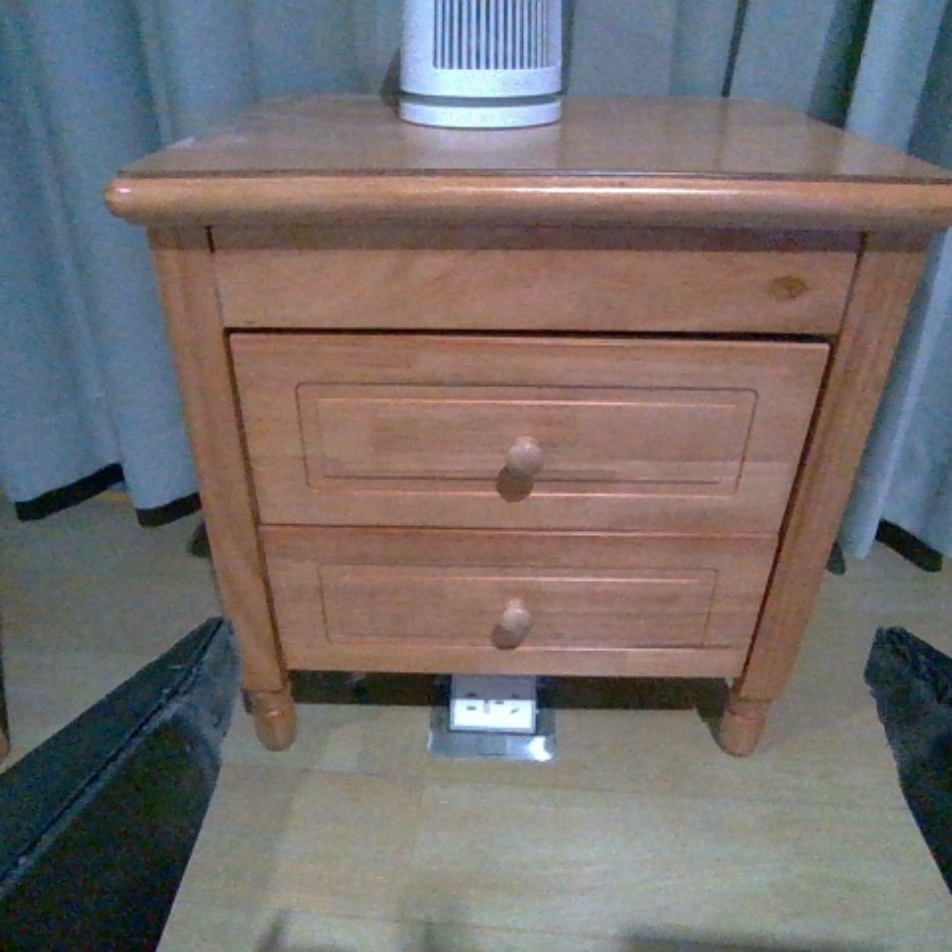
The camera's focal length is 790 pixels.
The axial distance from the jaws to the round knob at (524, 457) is 36.8 centimeters.
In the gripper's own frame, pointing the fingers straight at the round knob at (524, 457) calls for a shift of 2.1 centimeters right and 16.6 centimeters down.
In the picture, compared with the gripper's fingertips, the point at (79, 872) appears lower.
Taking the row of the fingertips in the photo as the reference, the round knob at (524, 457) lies above it.
